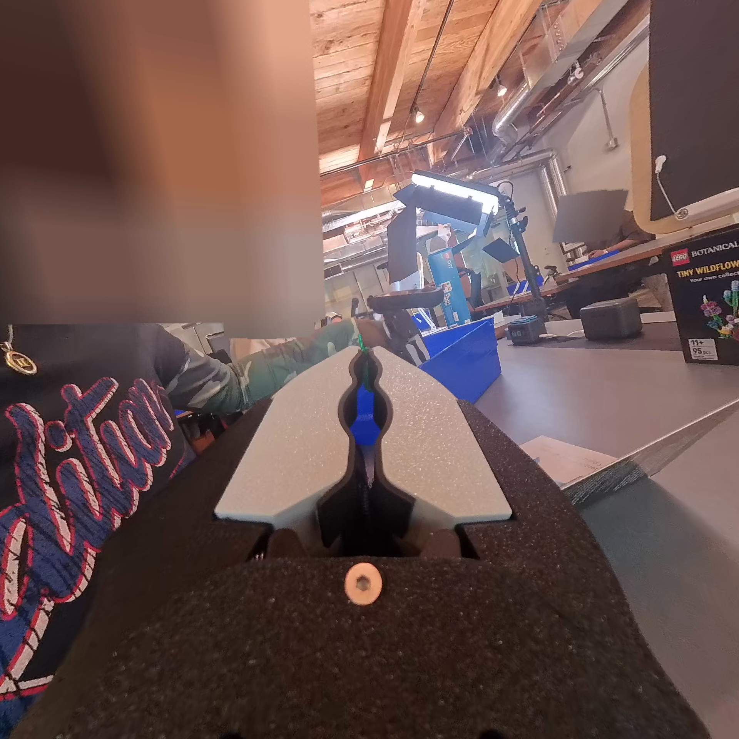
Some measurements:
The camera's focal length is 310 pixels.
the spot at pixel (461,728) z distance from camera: 37 mm
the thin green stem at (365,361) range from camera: 123 mm
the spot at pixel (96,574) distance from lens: 181 mm
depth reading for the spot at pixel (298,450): 79 mm
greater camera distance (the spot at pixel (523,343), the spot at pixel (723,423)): the spot at pixel (523,343)
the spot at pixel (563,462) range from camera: 258 mm
